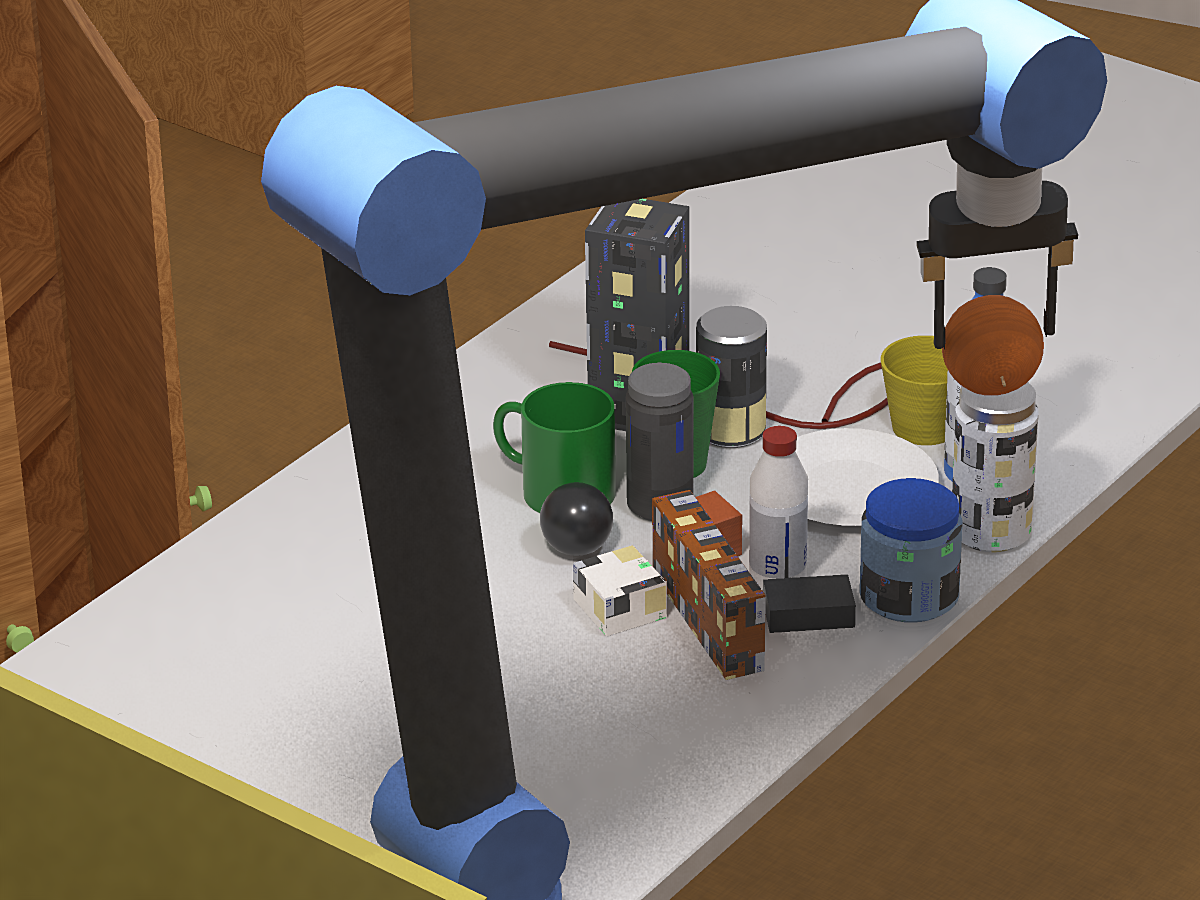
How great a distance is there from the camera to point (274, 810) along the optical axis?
3.080 meters

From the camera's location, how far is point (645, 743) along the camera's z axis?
338.2cm

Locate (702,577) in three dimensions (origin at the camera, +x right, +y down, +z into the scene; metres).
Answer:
(0.089, 0.111, 3.457)

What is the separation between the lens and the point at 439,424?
2862 millimetres

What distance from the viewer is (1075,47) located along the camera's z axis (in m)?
3.017

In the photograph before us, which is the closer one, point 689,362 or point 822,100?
point 822,100

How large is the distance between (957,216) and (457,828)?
621 millimetres

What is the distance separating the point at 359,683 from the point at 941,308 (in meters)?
0.625

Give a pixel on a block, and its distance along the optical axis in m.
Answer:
[809,603], 3.509 m

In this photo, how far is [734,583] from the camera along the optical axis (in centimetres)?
343.4

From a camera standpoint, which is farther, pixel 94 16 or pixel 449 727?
pixel 94 16

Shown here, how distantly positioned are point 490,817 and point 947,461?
0.806 m

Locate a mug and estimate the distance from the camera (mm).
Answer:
(562, 439), 3620 mm

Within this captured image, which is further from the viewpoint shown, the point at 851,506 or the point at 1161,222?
the point at 1161,222

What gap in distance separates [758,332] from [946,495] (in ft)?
0.964

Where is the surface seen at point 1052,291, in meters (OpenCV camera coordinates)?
(0.366, -0.128, 3.228)

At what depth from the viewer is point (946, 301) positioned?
3.983 m

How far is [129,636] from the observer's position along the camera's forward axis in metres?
3.522

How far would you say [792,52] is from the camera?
603.0 cm
